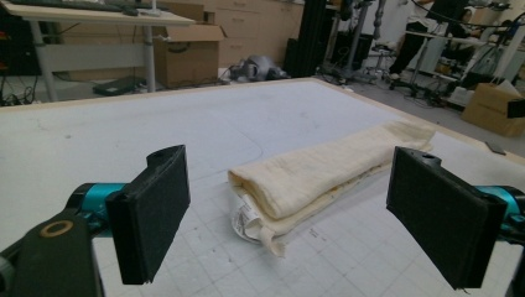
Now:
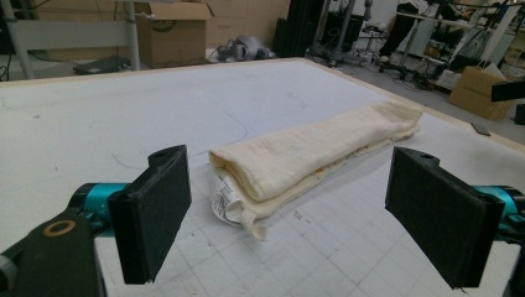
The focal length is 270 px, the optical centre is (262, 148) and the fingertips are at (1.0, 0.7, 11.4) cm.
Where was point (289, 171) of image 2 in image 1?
[304, 190]
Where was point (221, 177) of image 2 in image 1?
[240, 195]
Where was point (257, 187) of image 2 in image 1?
[274, 205]
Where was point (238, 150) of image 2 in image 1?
[255, 169]
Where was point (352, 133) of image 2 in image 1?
[365, 152]
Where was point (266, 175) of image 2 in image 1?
[283, 193]
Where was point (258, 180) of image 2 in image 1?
[275, 198]
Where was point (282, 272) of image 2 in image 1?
[300, 289]
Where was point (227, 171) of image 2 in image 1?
[245, 189]
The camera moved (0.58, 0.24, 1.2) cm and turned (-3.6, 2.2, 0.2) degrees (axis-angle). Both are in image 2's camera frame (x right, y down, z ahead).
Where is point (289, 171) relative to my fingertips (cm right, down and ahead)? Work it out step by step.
Match in image 1: (304, 190)
Lens distortion: small
Without the rotation = (304, 190) rotated by (3.6, -2.2, -0.2) degrees = (293, 172)
Shift in x = 293 - 289 = 4 px, too small to triangulate
Depth by eye: about 23.1 cm
Right of the camera = (x - centre x) * depth / focal length = (289 - 262) * 23.1 / 270 = 2.3 cm
Down from the camera = (y - centre y) * depth / focal length = (171 - 148) * 23.1 / 270 = 2.0 cm
Offset = (right, down, depth) - fingertips = (2.3, 2.0, 23.1) - (1.0, 0.7, 11.4) = (1.3, 1.3, 11.7) cm
Would the fingertips close on that exact spot? no
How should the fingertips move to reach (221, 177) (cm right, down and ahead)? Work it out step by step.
Match in image 1: (240, 195)
Lens distortion: small
Without the rotation = (240, 195) rotated by (3.6, -2.2, -0.2) degrees = (230, 178)
Shift in x = 230 - 221 = 9 px, too small to triangulate
Depth by eye: about 23.2 cm
Right of the camera = (x - centre x) * depth / focal length = (221 - 262) * 23.2 / 270 = -3.5 cm
Down from the camera = (y - centre y) * depth / focal length = (177 - 148) * 23.2 / 270 = 2.5 cm
Offset = (right, down, depth) - fingertips = (-3.5, 2.5, 23.2) - (1.0, 0.7, 11.4) = (-4.5, 1.8, 11.8) cm
Would the fingertips close on that exact spot? no
